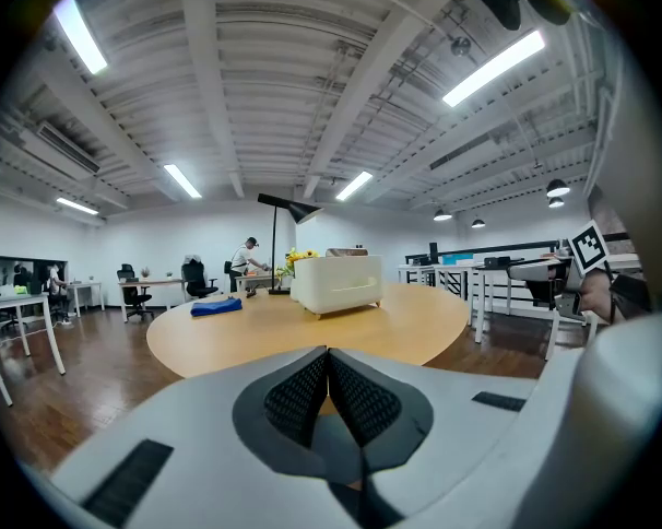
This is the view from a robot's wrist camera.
How far back from the lens is the box near (340, 284)? Answer: 0.34 m
Checking: how far is pixel (422, 312) from my camera right now? Answer: 0.32 m
How much more distant than pixel (438, 122) is pixel (415, 136)? Answer: 0.37 m
does pixel (426, 176) sit further than 2 m away from the lens
Return a boolean. Answer: true
